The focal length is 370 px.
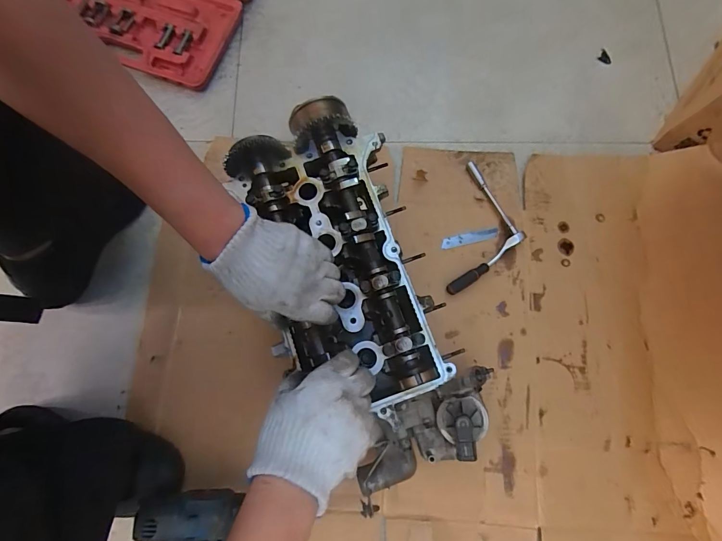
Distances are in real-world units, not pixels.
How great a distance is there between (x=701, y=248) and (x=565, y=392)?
298 millimetres

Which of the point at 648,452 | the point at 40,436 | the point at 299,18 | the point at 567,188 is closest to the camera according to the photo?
the point at 40,436

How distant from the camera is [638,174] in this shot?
0.620 m

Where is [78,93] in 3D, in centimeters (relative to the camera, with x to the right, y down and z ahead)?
(-18.5, -11.6, 24.4)

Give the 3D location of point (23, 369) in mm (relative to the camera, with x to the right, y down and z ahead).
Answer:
(-503, 148, 553)

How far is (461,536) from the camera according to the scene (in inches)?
19.76

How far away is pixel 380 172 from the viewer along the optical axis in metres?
0.568

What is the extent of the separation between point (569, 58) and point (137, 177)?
780 mm

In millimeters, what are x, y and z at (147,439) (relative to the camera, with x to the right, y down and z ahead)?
(-289, 229, 503)

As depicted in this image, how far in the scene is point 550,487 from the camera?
0.513 metres

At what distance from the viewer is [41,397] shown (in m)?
0.542

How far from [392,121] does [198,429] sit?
0.588 metres

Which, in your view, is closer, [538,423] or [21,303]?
[21,303]

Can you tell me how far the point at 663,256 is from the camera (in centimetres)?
58.0

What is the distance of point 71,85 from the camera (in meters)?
0.240

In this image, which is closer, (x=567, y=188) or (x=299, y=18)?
(x=567, y=188)

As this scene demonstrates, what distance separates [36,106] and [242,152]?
23.4 cm

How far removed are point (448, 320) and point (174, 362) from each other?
420 mm

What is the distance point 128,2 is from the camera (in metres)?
0.665

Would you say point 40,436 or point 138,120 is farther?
point 40,436

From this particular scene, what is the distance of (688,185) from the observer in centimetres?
57.8

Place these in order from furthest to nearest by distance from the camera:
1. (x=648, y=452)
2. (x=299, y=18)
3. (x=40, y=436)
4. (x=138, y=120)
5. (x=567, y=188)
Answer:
(x=299, y=18), (x=567, y=188), (x=648, y=452), (x=40, y=436), (x=138, y=120)

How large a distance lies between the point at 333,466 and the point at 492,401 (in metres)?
0.316
